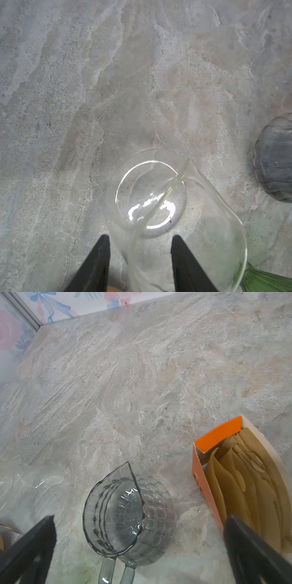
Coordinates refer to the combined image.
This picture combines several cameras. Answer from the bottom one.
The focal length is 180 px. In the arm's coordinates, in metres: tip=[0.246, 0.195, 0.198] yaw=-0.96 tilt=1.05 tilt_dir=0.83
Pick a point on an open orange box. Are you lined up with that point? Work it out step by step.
Open orange box: at (211, 441)
Where the gripper would land if it went straight down: (188, 533)
Error right in the image ≈ 0.047 m
Error up in the image ≈ 0.071 m
Image right, in the arm's axes = (cos(yaw), sin(yaw)) = (cos(-0.96), sin(-0.96)) = (0.574, -0.819)
Image up, in the arm's axes = (-sin(yaw), cos(yaw)) = (0.819, 0.574)
Move = error right × image right + error up × image up = 0.047 × (0.574, -0.819) + 0.071 × (0.819, 0.574) = (0.085, 0.002) m
Target = tip + move = (0.246, 0.195) + (0.085, 0.002) = (0.331, 0.197) m
Length of the move = √(0.085² + 0.002²) = 0.085 m
Lined up (within 0.02 m)? 0.085 ≥ 0.02, so no
